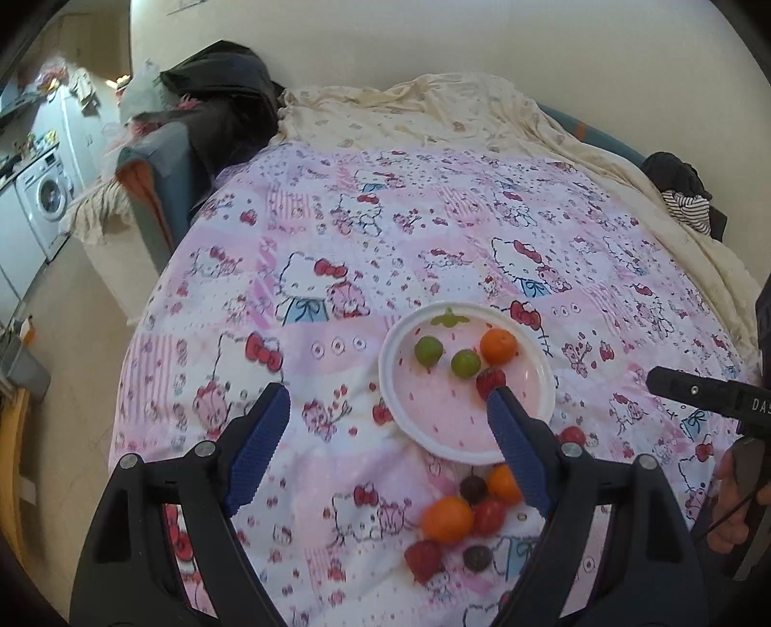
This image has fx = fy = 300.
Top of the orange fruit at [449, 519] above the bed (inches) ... 1
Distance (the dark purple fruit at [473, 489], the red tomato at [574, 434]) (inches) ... 5
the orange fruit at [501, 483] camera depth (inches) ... 8
